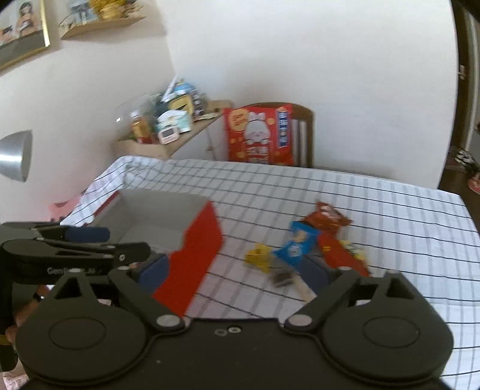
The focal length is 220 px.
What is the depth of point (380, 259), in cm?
33.4
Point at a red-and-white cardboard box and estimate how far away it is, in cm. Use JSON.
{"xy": [179, 225], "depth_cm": 47.9}
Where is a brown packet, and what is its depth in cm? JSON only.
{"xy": [325, 218], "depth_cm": 38.2}
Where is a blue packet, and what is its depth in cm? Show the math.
Position in the image: (304, 240)
Edges: (285, 262), (308, 225)
Apparent size = sqrt((308 - 285)^2 + (262 - 225)^2) = 44 px
True size ≈ 7.6 cm
Depth = focal length * true size / apparent size = 220 * 7.6 / 44 = 38.0 cm
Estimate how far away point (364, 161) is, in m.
1.075
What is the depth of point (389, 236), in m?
0.366
